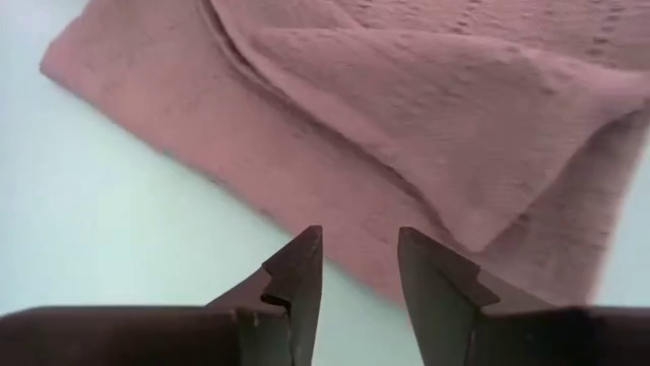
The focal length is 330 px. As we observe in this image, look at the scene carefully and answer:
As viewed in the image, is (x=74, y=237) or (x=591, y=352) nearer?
(x=591, y=352)

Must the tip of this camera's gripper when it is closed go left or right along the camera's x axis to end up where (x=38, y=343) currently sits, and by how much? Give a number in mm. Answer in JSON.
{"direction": "left", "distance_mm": 42}

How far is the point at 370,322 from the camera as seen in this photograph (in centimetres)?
19.2

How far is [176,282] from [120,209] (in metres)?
0.08

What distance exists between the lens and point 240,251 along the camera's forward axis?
22.1cm

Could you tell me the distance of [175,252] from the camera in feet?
0.75

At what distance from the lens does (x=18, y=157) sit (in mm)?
284

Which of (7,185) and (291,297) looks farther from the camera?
(7,185)

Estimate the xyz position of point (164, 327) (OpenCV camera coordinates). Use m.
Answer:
(-0.017, 0.015, 0.035)

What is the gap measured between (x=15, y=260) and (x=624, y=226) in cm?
41.1

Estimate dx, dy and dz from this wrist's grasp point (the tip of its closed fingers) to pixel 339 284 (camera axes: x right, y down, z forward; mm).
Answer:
(-2, 43, 92)

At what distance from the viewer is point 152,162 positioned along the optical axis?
25.9 cm

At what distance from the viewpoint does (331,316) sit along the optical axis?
0.20m

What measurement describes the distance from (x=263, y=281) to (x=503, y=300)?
47 mm

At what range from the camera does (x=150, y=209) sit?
245 millimetres

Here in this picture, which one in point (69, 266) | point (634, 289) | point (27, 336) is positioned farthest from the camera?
point (69, 266)

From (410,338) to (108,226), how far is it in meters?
0.23

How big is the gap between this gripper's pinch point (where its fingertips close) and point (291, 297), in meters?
0.05

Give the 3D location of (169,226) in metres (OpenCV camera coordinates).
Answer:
(-0.113, 0.030, 0.237)

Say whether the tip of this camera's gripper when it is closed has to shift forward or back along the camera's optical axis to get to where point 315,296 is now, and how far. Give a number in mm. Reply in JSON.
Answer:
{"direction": "back", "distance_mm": 23}

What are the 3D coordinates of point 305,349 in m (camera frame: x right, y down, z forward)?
(-0.005, 0.038, 0.076)

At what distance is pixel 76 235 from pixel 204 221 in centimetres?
10.4

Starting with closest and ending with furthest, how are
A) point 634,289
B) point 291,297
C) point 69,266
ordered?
point 291,297
point 634,289
point 69,266

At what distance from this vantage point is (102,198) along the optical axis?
0.26 meters

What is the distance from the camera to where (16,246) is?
25.2 cm

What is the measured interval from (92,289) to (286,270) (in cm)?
22.7

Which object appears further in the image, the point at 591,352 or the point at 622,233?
the point at 622,233
